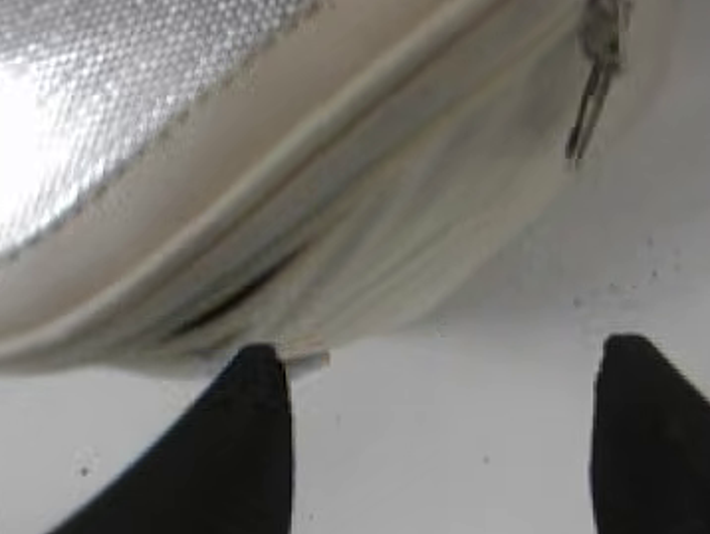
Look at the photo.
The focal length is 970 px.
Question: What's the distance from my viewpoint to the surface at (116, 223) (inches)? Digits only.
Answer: 4.5

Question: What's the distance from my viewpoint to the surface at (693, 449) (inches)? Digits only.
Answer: 3.5

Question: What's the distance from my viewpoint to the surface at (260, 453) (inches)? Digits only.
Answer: 4.2

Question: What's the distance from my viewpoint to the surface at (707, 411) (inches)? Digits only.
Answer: 3.8

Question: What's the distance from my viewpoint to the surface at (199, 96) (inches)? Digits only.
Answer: 4.4

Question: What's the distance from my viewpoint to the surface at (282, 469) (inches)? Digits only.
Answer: 4.6

